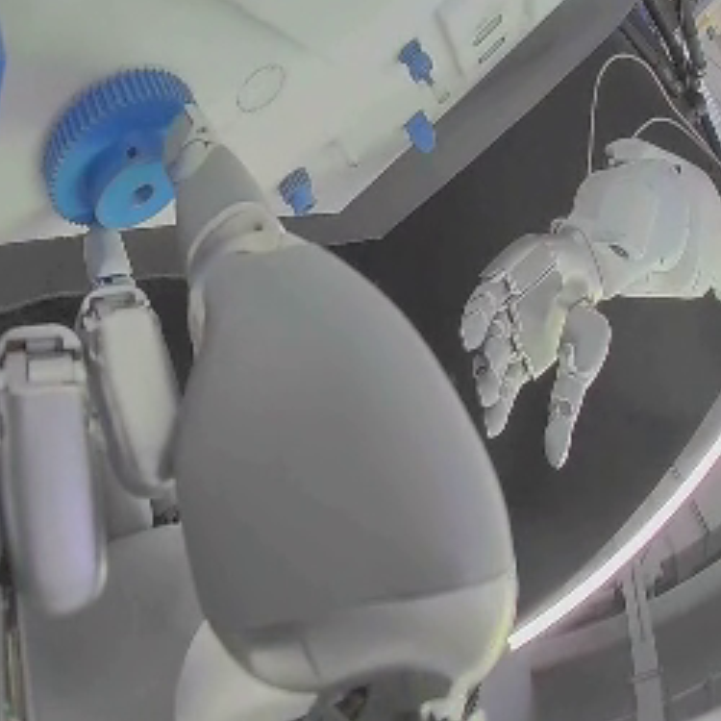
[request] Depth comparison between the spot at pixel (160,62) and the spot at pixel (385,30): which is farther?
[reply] the spot at pixel (385,30)
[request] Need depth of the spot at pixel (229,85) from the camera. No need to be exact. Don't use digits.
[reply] one hundred twenty-eight millimetres
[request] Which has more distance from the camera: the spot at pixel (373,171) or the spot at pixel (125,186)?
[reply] the spot at pixel (373,171)
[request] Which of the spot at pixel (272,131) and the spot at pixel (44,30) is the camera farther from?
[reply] the spot at pixel (272,131)
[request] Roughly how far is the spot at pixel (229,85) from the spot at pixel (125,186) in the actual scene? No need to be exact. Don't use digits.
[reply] fifty-seven millimetres
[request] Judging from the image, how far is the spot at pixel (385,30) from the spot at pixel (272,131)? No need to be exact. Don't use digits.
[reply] seventy-one millimetres
